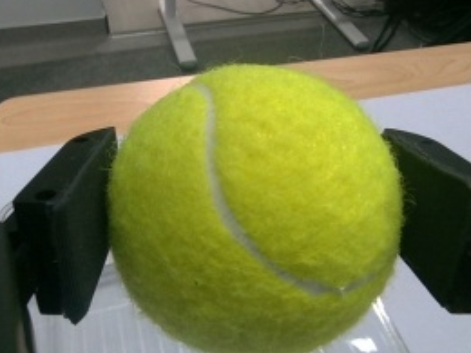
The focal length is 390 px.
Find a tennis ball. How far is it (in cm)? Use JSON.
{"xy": [256, 185], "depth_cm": 7.4}
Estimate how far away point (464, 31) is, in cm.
142.4
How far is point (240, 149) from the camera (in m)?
0.08
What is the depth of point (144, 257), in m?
0.09
